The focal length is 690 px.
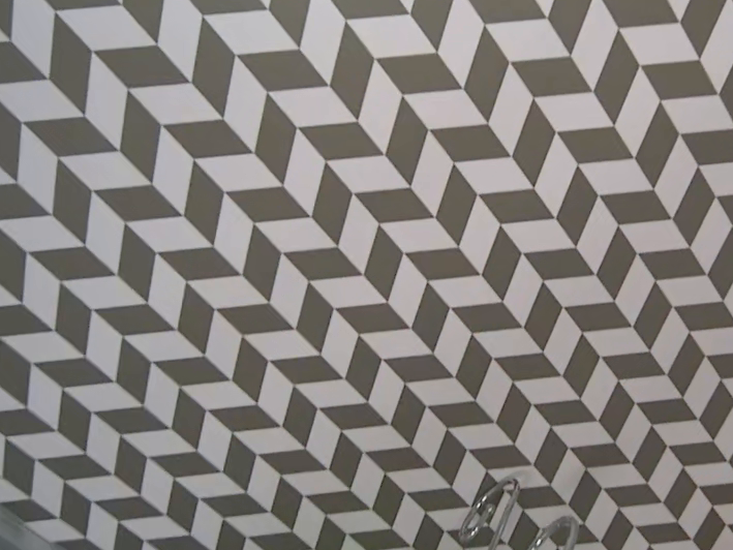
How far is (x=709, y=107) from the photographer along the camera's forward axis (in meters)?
0.316

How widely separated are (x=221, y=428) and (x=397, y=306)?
126 millimetres

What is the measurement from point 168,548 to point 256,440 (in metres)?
0.098

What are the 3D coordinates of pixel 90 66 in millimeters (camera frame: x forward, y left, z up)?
(323, 118, 86)

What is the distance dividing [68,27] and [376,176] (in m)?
0.146

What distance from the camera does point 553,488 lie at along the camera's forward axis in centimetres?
42.7

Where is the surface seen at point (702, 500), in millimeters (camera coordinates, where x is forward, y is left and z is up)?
(426, -219, -136)

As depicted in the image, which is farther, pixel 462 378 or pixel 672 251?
pixel 462 378

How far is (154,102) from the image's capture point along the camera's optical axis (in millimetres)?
329

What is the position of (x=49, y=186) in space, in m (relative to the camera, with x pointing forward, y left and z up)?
(0.351, 0.146, 0.039)

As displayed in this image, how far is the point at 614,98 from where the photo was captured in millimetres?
316

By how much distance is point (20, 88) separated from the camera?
330 millimetres

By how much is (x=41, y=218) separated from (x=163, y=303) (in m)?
0.068

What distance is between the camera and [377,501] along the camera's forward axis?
43.6 centimetres

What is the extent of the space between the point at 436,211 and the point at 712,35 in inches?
5.92

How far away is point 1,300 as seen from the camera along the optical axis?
0.382 meters

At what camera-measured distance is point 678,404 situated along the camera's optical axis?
39.5cm

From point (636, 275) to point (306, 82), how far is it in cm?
19.4

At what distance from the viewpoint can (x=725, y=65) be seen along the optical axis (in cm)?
30.6
